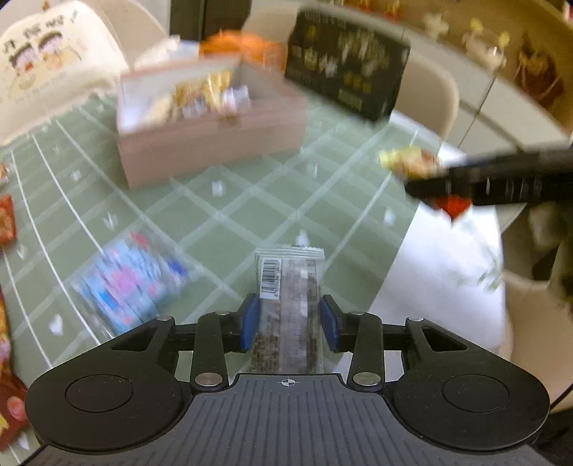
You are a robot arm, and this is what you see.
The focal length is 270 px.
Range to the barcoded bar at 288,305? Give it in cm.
approximately 13.4 cm
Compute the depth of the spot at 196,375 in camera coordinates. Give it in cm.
approximately 6.1 cm
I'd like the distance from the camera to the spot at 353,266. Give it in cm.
approximately 22.2 cm
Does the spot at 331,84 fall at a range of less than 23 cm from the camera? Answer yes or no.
no
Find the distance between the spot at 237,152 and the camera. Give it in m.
approximately 0.265 m
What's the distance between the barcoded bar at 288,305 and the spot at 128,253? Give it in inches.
approximately 5.0 in
